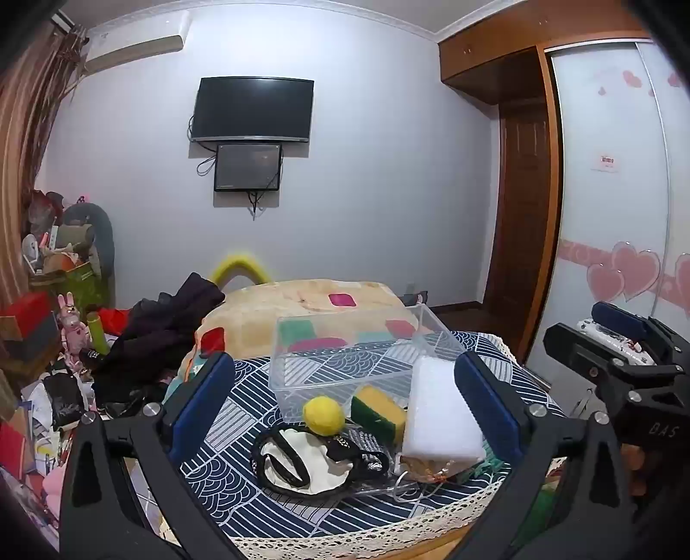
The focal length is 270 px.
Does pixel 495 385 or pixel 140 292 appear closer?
pixel 495 385

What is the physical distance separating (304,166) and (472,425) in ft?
5.387

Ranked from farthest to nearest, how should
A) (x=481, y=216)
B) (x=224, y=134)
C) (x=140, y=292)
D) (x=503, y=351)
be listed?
(x=481, y=216), (x=140, y=292), (x=224, y=134), (x=503, y=351)

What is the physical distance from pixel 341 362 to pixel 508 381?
11.03 inches

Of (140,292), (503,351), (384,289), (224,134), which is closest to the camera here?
(503,351)

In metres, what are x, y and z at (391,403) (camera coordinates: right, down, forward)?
(0.050, 0.137, 0.264)

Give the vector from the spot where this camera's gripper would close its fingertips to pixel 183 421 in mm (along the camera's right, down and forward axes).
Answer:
(-51, 11, -67)

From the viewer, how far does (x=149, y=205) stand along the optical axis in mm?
1279

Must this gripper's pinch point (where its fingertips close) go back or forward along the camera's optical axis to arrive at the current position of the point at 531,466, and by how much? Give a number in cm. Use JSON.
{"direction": "back", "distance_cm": 8.8}

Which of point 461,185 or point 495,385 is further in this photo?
point 461,185

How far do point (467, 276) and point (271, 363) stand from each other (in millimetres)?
2340

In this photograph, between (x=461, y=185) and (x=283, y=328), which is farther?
(x=461, y=185)

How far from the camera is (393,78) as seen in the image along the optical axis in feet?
5.073

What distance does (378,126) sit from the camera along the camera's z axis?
1.629m

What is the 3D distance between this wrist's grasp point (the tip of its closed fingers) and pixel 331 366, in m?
0.300

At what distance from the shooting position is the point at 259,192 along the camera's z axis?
1517mm

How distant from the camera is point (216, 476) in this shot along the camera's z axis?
0.207 meters

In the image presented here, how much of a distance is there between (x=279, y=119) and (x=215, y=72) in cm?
60.2

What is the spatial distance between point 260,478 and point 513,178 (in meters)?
2.520

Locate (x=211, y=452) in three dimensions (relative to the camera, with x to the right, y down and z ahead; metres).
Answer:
(-0.162, 0.210, 0.239)

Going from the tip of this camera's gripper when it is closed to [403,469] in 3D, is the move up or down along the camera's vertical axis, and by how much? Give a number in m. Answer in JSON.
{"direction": "down", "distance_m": 0.153}

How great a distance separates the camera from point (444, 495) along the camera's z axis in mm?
194

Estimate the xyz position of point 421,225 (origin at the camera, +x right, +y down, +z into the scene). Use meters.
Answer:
(0.589, -0.410, 1.966)

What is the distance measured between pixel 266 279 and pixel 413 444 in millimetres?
1586

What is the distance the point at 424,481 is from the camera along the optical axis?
192mm

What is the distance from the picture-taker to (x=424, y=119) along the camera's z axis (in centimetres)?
172.5

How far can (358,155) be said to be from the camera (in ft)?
5.417
